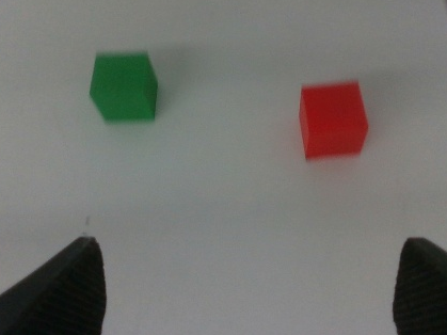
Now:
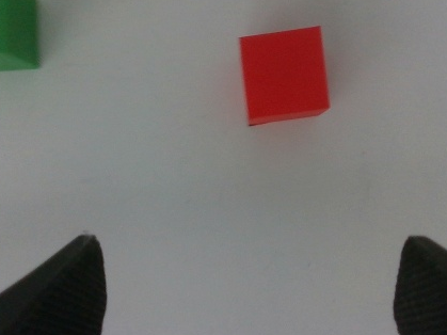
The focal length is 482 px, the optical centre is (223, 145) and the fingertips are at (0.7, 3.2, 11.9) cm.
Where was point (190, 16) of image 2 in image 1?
[264, 90]
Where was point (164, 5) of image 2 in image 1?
[247, 84]
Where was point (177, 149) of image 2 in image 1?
[249, 175]
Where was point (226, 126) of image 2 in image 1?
[288, 159]
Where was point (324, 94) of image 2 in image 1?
[363, 128]
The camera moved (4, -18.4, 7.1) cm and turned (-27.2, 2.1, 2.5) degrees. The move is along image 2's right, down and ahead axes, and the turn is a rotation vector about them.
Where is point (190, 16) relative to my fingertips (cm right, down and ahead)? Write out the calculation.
Match in image 1: (264, 90)
Lens distortion: small
With the camera's turn undone = (264, 90) rotated by (27.2, -2.1, -2.5) degrees = (244, -178)
Parallax in y = -178 - 16 = -194 px
Pixels from centre = -178 - 145 = -323 px
Depth = (focal length * move down - pixels from centre * move ahead) / parallax = (482 * (-18.4) - (-323) * 7.1) / (-194) = (-8868.8 - (-2293.3)) / (-194) = -6575.5 / (-194) = 33.9 cm
Right of the camera = (x - centre x) * depth / focal length = (190 - 223) * 33.9 / 482 = -2.3 cm
Down from the camera = (y - centre y) * depth / focal length = (16 - 145) * 33.9 / 482 = -9.1 cm
Offset = (right, down, depth) - fingertips = (-2.3, -9.1, 33.9) - (0.7, 3.2, 11.9) = (-3.0, -12.3, 22.0) cm
Between the fingers? no
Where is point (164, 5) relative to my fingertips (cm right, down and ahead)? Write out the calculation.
Match in image 1: (247, 84)
Lens distortion: small
With the camera's turn undone = (247, 84) rotated by (27.2, -2.1, -2.5) degrees = (223, -186)
Parallax in y = -186 - 5 = -191 px
Pixels from centre = -186 - 145 = -331 px
Depth = (focal length * move down - pixels from centre * move ahead) / parallax = (482 * (-18.4) - (-331) * 7.1) / (-191) = (-8868.8 - (-2350.1)) / (-191) = -6518.7 / (-191) = 34.1 cm
Right of the camera = (x - centre x) * depth / focal length = (164 - 223) * 34.1 / 482 = -4.2 cm
Down from the camera = (y - centre y) * depth / focal length = (5 - 145) * 34.1 / 482 = -9.9 cm
Offset = (right, down, depth) - fingertips = (-4.2, -9.9, 34.1) - (0.7, 3.2, 11.9) = (-4.9, -13.1, 22.2) cm
Between the fingers? no
